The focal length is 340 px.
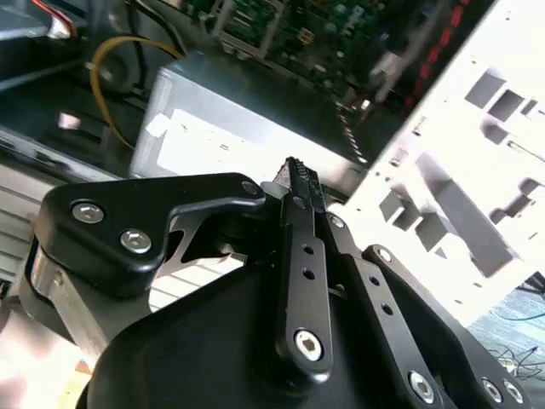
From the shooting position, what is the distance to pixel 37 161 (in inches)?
8.61

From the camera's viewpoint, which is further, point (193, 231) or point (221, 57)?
point (221, 57)

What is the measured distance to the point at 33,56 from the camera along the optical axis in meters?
0.26

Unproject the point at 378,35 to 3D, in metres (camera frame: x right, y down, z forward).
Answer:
(0.083, -0.128, 0.258)

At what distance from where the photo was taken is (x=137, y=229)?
0.08 metres

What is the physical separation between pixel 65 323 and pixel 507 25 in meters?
0.22

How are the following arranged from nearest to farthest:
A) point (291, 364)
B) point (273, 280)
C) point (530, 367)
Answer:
point (291, 364), point (273, 280), point (530, 367)

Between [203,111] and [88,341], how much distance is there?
160 mm

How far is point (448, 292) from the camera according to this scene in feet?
1.62

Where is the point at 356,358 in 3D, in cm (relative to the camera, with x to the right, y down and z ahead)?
(1.9, 3.6, 7.7)

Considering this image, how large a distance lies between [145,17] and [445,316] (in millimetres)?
344

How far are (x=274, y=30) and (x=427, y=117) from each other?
0.18 meters

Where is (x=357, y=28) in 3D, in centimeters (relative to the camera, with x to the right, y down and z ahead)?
(7.7, -15.6, 30.2)

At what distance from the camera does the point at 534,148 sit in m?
0.36

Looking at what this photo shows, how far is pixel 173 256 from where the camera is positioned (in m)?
0.10

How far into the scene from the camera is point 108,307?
7.2 centimetres

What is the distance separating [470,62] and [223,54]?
19.6 centimetres

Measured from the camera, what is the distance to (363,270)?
98 millimetres

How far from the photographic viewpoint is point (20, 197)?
231 mm

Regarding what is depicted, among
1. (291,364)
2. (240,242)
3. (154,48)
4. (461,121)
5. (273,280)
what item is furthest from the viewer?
(461,121)

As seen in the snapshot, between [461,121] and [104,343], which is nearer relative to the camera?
[104,343]

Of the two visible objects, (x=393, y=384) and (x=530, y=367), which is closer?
(x=393, y=384)

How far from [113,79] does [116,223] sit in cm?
32.6
